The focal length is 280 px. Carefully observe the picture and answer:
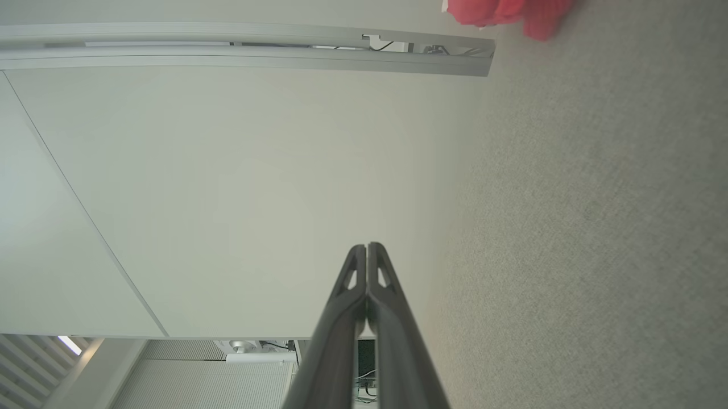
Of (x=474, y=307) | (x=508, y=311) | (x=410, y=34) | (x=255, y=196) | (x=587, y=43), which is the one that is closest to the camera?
(x=587, y=43)

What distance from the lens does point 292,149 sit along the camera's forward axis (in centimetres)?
65.8

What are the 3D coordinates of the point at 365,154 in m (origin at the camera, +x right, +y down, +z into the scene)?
(0.005, -0.176, 0.668)

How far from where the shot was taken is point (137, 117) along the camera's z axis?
1.986 ft

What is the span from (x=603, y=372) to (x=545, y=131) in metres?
0.157

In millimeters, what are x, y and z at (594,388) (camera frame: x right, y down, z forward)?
(130, 91, 151)

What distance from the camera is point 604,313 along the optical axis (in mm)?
145

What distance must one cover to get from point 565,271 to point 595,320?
0.110 ft

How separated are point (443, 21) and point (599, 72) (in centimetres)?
47.8

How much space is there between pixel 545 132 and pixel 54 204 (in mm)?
1102

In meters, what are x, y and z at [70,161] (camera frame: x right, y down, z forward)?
(-0.720, -0.163, 0.656)

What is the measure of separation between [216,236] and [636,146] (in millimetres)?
873

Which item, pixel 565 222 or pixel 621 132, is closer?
pixel 621 132

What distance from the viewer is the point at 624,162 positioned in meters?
0.135

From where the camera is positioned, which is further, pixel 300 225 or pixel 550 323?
pixel 300 225

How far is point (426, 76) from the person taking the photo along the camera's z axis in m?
0.569

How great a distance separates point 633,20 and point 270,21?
0.570 metres

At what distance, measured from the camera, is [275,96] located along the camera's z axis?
23.20 inches

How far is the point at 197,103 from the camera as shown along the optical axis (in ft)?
1.940

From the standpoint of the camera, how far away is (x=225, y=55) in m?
0.538

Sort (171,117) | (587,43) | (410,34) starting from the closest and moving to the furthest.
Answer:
(587,43), (410,34), (171,117)

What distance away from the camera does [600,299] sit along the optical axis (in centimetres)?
14.8

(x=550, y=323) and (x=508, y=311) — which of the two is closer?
(x=550, y=323)
